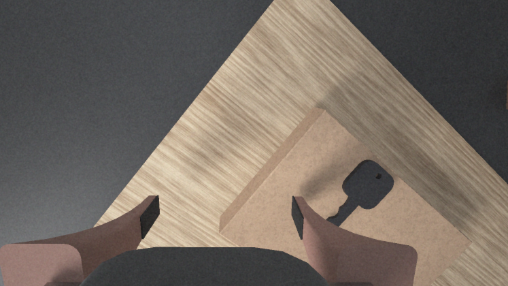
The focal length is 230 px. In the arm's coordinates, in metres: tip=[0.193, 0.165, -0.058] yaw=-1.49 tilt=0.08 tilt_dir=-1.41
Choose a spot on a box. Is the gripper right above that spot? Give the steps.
Box: pixel (320, 182)
Spot straight below the gripper: (225, 188)
Gap right in the picture ≈ 0.059 m
Gap up in the picture ≈ 0.012 m
Picture right, in the arm's axes = (cos(yaw), sin(yaw)) = (cos(-1.49), sin(-1.49)) = (0.081, -0.997)
Picture up, in the arm's axes = (-sin(yaw), cos(yaw)) = (0.997, 0.081)
Move = gap right × picture right + gap up × picture up = 0.059 × (0.081, -0.997) + 0.012 × (0.997, 0.081) = (0.017, -0.058) m
Target = tip + move = (0.193, 0.165) + (0.017, -0.058) = (0.210, 0.107) m
Distance to move = √(0.017² + (-0.058)²) = 0.060 m
Lined up (within 0.02 m)? 0.060 ≥ 0.02, so no
